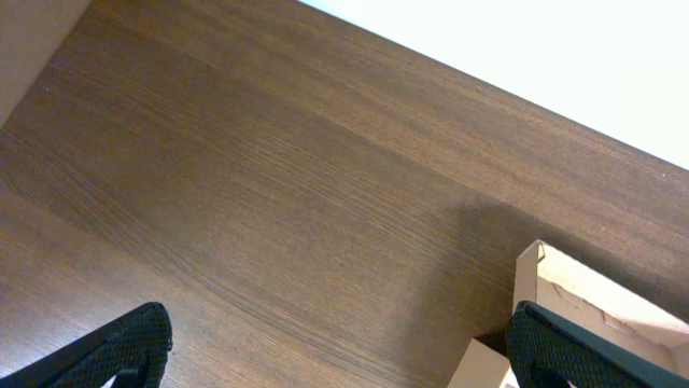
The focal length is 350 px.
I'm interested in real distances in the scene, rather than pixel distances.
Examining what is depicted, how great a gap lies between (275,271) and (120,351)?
0.373 m

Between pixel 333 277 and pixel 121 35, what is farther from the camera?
pixel 121 35

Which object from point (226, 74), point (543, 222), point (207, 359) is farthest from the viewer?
point (226, 74)

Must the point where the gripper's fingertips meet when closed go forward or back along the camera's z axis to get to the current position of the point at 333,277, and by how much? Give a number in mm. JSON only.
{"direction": "forward", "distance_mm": 343}

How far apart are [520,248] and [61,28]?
0.712 m

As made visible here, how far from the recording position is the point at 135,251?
1.463 ft

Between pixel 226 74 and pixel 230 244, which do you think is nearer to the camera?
pixel 230 244

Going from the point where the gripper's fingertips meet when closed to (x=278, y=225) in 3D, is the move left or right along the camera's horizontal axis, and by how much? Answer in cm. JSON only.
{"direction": "left", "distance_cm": 8.6}

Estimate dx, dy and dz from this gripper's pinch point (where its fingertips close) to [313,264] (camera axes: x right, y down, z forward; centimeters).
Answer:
(-3.9, 5.4, 34.6)

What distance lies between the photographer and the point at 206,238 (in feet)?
1.471

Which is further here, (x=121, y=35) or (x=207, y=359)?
(x=121, y=35)

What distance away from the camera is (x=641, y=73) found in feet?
1.188

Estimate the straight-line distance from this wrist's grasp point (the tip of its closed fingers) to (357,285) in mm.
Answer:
350

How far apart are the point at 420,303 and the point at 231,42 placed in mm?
444

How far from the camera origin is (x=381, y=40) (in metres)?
0.503

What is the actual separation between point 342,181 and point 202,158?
0.627ft

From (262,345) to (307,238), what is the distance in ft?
0.457

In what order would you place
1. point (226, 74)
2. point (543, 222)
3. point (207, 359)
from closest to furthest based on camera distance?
point (207, 359) → point (543, 222) → point (226, 74)

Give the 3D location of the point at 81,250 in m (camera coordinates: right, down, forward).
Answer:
(-0.342, 0.072, 0.447)

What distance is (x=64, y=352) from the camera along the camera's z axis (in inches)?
2.57

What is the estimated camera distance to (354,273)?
439 millimetres

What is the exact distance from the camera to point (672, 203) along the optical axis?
45.3 centimetres

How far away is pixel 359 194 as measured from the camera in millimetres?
459

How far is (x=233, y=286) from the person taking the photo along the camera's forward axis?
437mm

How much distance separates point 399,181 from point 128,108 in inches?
15.36

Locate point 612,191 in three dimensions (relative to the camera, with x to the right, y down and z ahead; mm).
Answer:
(352, -5, 457)

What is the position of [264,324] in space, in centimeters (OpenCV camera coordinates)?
(-10.0, 15.9, 42.7)
